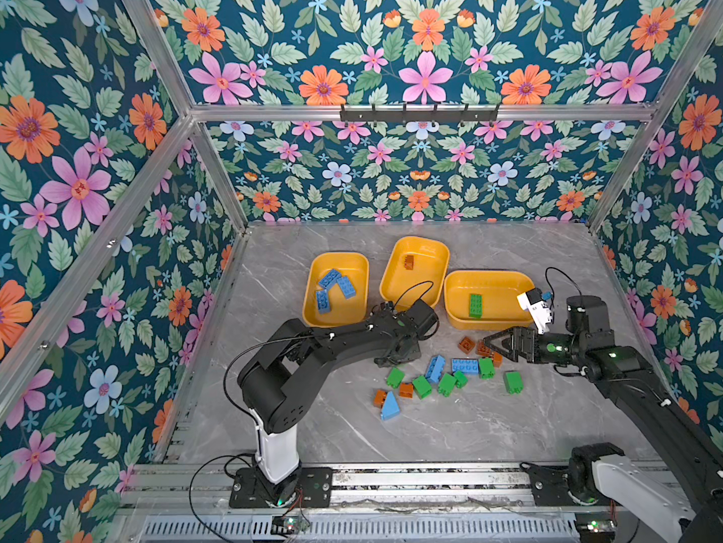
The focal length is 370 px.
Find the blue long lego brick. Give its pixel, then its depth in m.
(334, 275), 1.064 m
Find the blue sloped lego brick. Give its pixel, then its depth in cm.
(390, 409), 82.4 cm
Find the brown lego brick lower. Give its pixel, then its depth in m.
(406, 389), 0.869 m
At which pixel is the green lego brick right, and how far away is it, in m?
(513, 380), 0.890 m
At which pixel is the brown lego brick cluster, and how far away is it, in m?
(466, 344), 0.938 m
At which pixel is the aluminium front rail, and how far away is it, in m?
(158, 506), 0.733 m
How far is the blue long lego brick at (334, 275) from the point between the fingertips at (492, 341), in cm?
49.4
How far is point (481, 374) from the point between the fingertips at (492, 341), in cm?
14.8
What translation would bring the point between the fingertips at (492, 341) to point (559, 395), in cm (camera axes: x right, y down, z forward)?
18.1, 14.9, 9.4
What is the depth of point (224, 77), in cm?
88.8
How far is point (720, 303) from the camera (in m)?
0.795
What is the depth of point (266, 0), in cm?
76.3
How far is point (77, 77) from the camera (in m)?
0.647
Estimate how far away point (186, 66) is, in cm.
86.6
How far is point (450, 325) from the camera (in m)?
0.971
